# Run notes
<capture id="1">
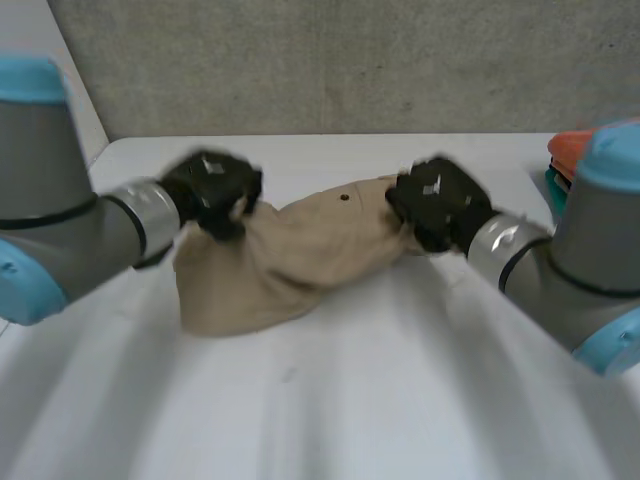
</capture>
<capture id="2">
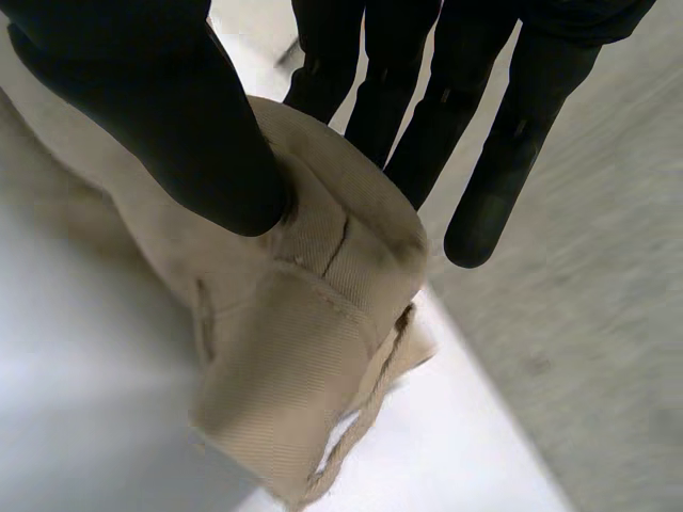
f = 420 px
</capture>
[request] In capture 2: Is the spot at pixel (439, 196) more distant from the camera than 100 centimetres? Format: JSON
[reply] {"estimate": false}
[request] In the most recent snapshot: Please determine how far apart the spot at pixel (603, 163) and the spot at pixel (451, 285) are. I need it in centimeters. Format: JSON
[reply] {"estimate_cm": 26.2}
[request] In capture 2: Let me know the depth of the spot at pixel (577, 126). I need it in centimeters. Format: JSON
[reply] {"estimate_cm": 55.3}
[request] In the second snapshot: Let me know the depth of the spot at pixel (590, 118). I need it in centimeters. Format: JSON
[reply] {"estimate_cm": 54.3}
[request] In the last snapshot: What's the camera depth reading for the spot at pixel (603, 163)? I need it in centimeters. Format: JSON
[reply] {"estimate_cm": 53.2}
